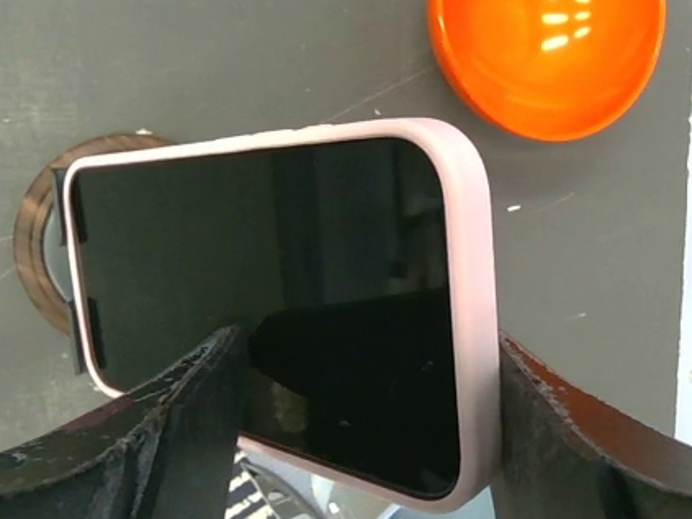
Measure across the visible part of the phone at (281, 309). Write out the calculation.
Actual size ~ 7.8 cm
Edge pixels: (268, 132), (293, 462)
Size in the image = sqrt((293 - 268)**2 + (462 - 132)**2) = 331 px
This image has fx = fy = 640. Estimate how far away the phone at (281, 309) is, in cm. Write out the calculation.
Distance = focal length * actual size / size in the image = 640 * 7.8 / 331 = 15.1 cm
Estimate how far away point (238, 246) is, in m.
0.154
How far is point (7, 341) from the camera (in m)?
0.266
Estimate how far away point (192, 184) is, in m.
0.162
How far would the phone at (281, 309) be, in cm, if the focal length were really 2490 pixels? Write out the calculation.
Distance = focal length * actual size / size in the image = 2490 * 7.8 / 331 = 58.7 cm
